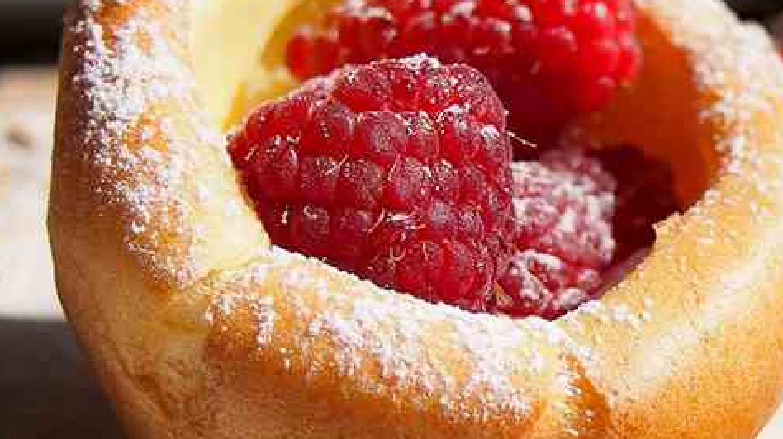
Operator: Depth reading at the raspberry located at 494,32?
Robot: I'd estimate 227 mm.
